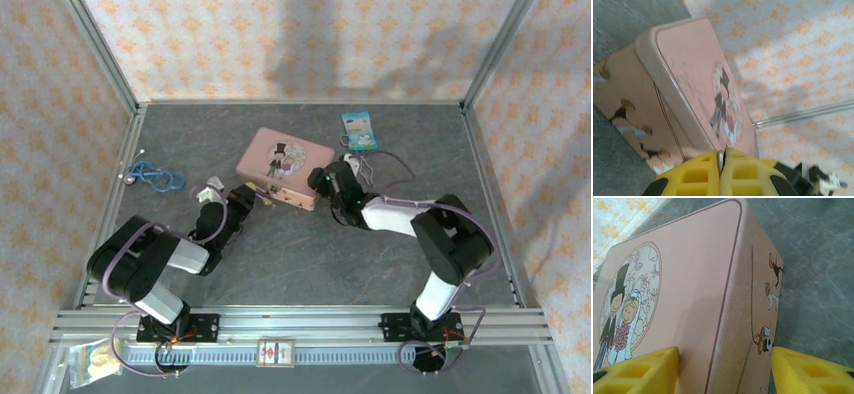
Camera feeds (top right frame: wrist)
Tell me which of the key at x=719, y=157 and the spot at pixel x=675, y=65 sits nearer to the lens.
The key at x=719, y=157 is closer.
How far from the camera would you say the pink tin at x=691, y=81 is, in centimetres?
Somewhere near 14.0 cm.
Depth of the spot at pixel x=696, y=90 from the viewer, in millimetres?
I'd say 144 mm.
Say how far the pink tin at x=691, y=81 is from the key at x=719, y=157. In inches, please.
About 3.1 in.
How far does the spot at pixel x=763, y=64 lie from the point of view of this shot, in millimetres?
Depth: 599 mm.
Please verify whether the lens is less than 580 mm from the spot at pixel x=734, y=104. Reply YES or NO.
YES
